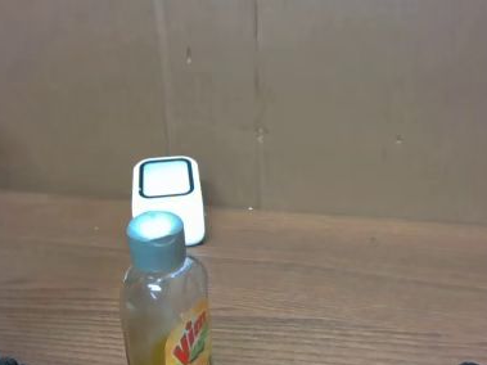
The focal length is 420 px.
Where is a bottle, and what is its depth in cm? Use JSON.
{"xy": [166, 316], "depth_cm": 23.4}
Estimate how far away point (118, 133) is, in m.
0.670
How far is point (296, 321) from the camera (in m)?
0.403
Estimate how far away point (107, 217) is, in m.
0.643
